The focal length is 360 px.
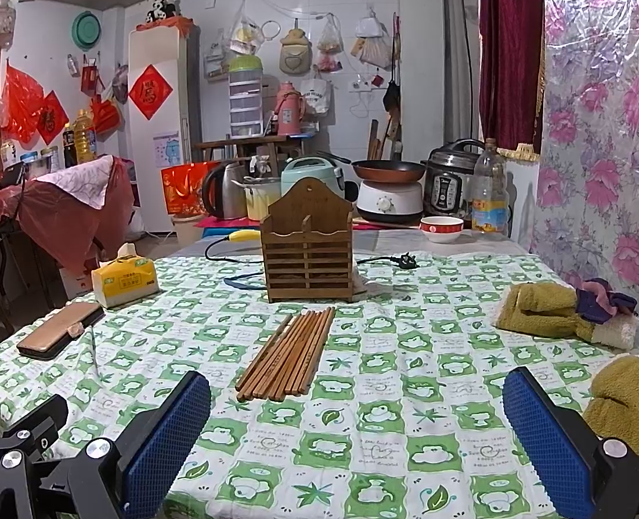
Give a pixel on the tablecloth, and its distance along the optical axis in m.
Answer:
(358, 457), 0.257 m

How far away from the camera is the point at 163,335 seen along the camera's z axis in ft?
1.577

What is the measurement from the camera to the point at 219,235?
1.290 metres

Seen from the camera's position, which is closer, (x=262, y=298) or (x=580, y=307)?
(x=580, y=307)

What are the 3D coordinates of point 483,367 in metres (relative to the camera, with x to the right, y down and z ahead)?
(0.186, 0.124, 0.365)

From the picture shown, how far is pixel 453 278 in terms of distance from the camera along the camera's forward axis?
649 mm

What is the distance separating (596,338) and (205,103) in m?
3.017

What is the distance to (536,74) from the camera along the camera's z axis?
69.5 cm

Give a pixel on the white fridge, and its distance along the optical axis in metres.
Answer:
[152, 175], 2.650 metres

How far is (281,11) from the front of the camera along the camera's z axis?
232.1cm

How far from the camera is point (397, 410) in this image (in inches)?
12.20

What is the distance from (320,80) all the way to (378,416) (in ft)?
8.584

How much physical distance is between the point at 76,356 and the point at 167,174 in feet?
6.883

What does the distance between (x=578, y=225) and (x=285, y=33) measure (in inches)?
101.48

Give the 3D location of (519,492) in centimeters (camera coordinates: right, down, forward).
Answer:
(14.6, 17.6, 19.5)

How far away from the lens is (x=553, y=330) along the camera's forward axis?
398mm

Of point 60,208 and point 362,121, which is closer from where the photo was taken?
point 60,208

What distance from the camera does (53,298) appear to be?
66.63 inches

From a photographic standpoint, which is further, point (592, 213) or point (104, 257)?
point (104, 257)
